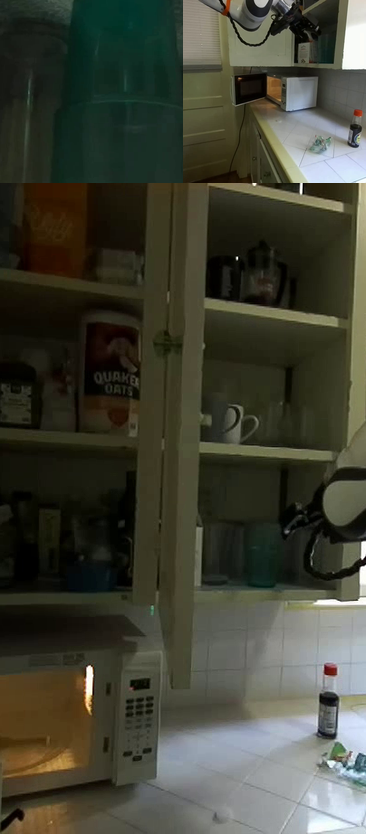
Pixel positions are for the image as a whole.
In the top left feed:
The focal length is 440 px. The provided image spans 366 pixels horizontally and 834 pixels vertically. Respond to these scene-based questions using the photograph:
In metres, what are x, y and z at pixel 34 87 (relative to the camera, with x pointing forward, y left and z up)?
(0.340, 0.044, 0.004)

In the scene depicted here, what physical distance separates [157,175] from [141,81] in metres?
0.053

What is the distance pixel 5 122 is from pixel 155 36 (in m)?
0.131

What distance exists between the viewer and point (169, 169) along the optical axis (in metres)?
0.239

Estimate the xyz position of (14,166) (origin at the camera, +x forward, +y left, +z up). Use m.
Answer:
(0.326, 0.057, -0.056)

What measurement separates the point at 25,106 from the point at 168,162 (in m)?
0.134

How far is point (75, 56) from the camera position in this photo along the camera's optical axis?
0.911 feet

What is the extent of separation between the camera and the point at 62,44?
0.340 meters

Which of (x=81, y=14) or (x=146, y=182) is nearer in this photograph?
(x=146, y=182)

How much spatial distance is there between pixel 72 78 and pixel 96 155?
54mm

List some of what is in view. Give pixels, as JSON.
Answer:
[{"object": "glass", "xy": [127, 146]}]

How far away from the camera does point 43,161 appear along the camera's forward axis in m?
0.330

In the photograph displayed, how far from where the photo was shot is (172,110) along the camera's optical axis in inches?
9.92

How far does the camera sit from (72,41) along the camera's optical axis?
28.7cm

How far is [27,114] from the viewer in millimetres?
336

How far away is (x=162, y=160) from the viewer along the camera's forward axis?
0.239 metres
